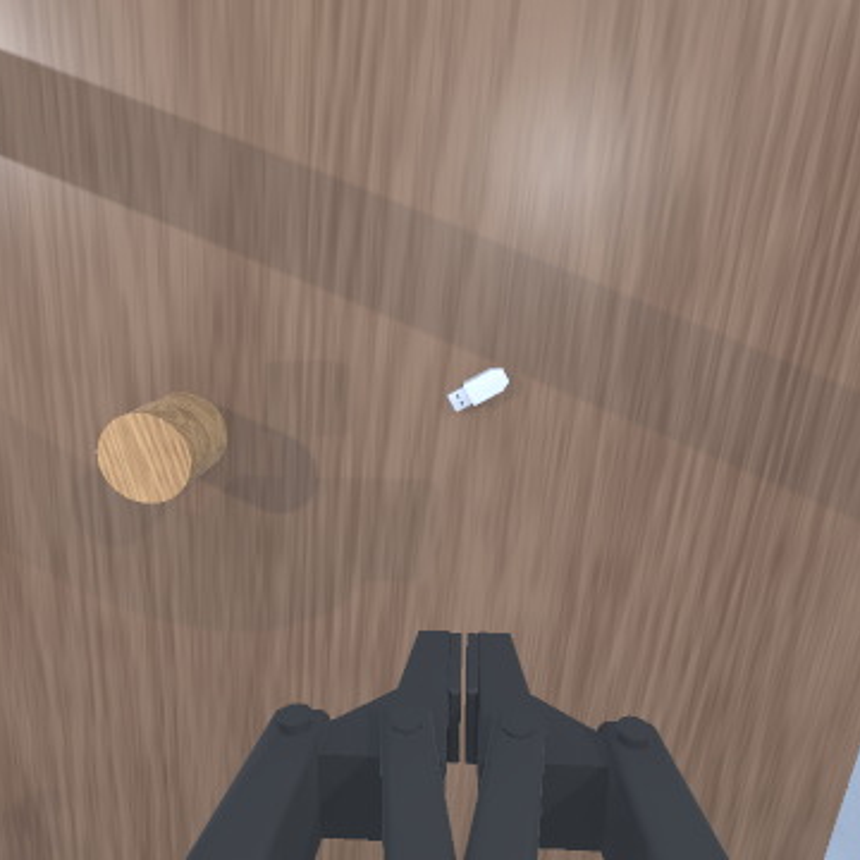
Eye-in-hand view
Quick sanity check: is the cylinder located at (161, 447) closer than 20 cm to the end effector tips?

No.

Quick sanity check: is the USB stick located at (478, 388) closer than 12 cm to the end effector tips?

No.

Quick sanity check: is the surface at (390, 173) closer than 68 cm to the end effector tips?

Yes.

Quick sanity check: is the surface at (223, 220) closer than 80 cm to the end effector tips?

Yes.

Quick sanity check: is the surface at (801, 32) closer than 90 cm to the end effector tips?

Yes.

